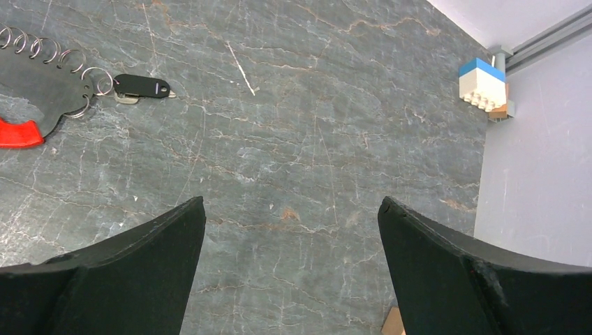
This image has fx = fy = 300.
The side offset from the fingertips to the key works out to 14.7 cm to the left.
